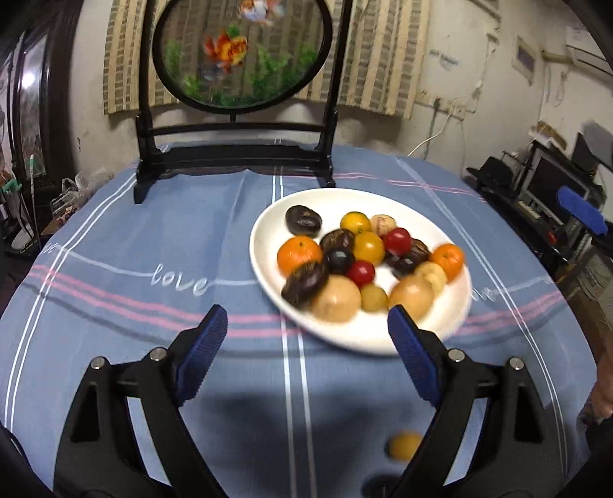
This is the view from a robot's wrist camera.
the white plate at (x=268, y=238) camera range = 26.0 cm
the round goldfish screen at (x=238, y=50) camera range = 27.3 cm
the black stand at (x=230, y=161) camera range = 39.4 cm
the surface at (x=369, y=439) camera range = 12.4 cm
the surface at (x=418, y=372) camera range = 7.4 cm
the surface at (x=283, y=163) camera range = 41.4 cm
